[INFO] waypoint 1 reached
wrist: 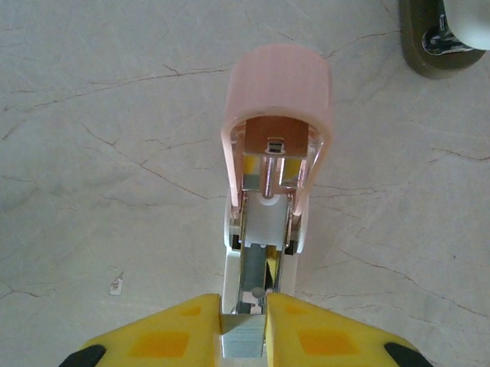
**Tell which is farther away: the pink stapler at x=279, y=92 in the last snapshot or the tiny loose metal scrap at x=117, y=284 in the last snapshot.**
The tiny loose metal scrap.

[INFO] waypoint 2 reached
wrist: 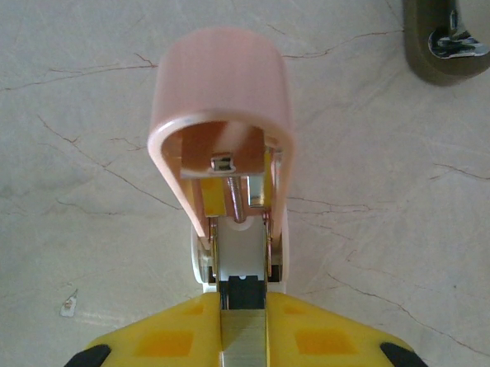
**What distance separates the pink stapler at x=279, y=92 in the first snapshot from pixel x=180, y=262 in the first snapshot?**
9.7 cm.

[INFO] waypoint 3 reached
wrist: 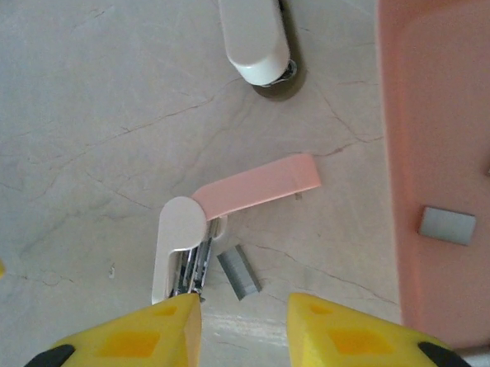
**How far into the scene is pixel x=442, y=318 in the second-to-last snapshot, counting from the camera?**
11.3 cm.

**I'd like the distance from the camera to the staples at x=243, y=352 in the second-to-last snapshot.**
9.5 cm.

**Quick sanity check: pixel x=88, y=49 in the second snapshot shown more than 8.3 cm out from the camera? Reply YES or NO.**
YES.

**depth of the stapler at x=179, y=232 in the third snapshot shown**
15.6 cm.

